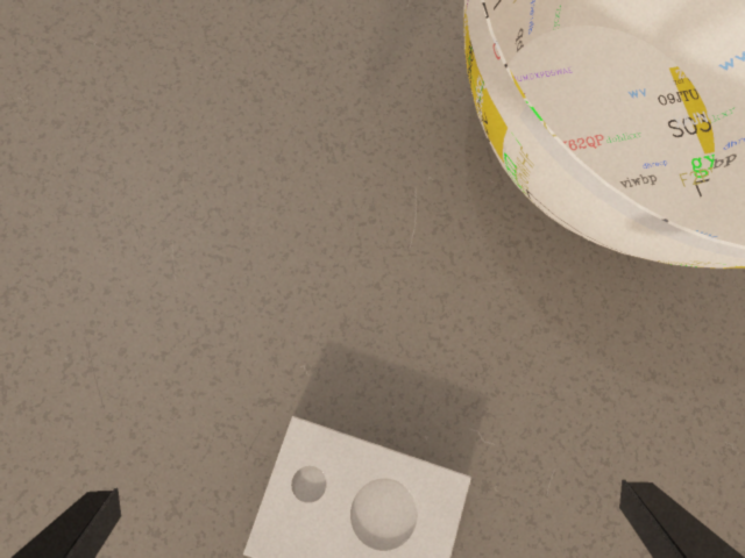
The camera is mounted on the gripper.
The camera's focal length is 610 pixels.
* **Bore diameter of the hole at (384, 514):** 0.9 inches
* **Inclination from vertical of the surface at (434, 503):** 90°
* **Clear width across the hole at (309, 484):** 0.5 inches
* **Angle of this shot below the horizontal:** 73°
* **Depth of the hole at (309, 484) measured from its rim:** 0.2 inches
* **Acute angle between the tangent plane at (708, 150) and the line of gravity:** 89°
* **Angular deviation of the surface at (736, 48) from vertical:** 32°
